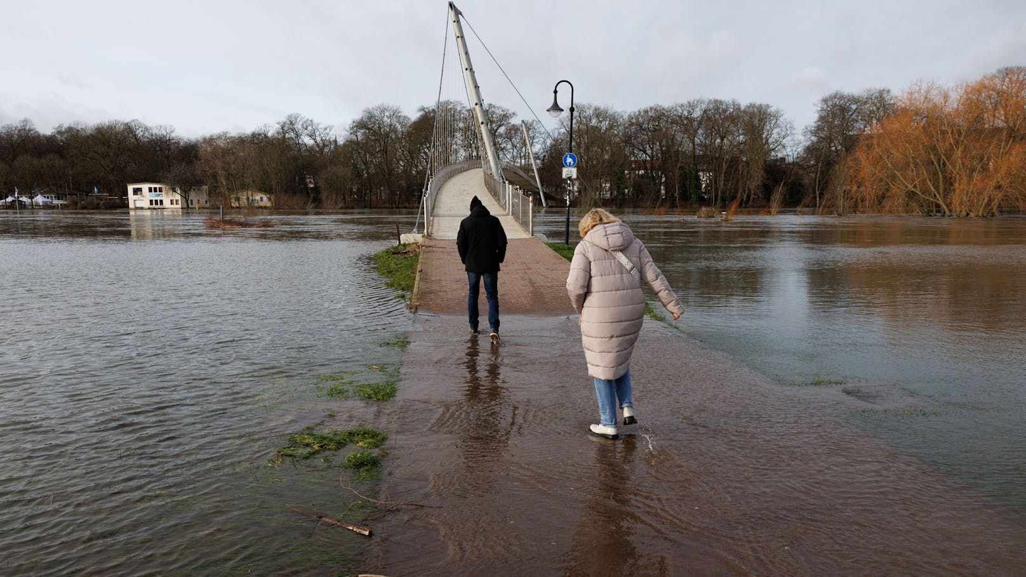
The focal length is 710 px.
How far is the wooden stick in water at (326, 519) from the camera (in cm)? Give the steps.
Edge pixels: (290, 506), (373, 534)
True span ≈ 42.6 cm
Span in pixels = √((373 − 290)² + (534 − 506)²) = 88 px
Distance from the camera = focal length × true span / span in pixels = 710 × 42.6 / 88 = 343.7 cm
